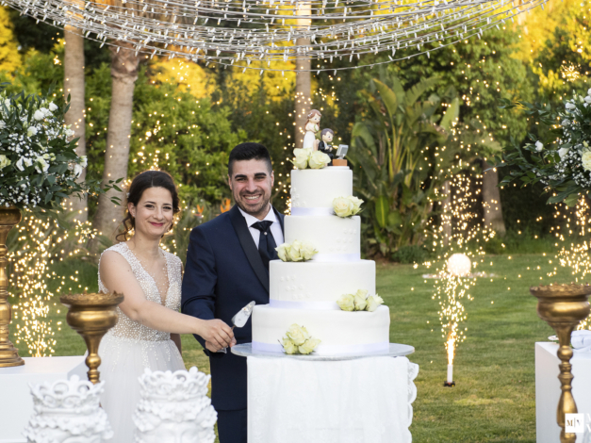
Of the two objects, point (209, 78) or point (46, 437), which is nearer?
point (46, 437)

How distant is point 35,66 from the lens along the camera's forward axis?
53.9 feet

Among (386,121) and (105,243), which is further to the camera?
(386,121)

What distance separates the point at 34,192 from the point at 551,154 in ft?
10.8

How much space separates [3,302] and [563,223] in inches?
690

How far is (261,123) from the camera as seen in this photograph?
20.6 metres

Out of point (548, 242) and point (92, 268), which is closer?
point (92, 268)

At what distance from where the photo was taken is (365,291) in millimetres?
3588

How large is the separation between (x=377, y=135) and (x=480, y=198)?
5135 mm

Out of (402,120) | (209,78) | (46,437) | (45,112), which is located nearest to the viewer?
(46,437)

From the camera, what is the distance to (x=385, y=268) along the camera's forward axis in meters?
15.9

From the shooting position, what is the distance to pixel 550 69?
19405mm

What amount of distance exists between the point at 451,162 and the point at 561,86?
418 cm

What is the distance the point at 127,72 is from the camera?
13.4 m

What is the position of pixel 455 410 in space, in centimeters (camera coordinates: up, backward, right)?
(-174, -733, 148)

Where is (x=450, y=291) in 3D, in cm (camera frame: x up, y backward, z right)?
(-118, -1334, 259)

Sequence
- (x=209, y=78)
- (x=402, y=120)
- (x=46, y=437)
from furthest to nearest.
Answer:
1. (x=209, y=78)
2. (x=402, y=120)
3. (x=46, y=437)

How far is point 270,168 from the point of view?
430 cm

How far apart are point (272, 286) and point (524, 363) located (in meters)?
6.03

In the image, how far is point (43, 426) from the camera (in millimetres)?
2477

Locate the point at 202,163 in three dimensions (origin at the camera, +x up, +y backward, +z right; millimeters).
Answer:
(1322, -18201, -2127)

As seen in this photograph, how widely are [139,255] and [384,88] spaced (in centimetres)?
1205

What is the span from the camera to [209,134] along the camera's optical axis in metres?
18.4
